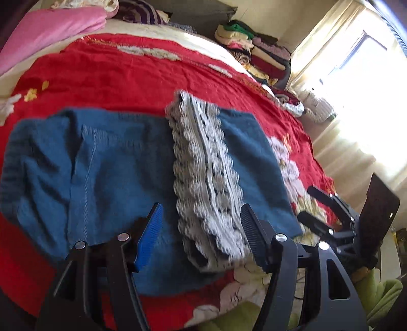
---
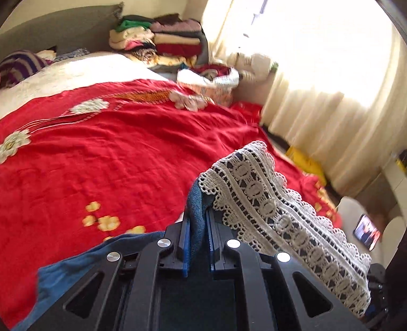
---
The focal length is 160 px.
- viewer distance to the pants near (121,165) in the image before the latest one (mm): 122
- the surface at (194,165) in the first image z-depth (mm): 145
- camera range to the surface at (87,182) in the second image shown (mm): 179
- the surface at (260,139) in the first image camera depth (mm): 245
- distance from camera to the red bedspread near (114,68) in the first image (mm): 208
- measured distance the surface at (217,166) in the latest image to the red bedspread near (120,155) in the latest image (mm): 183
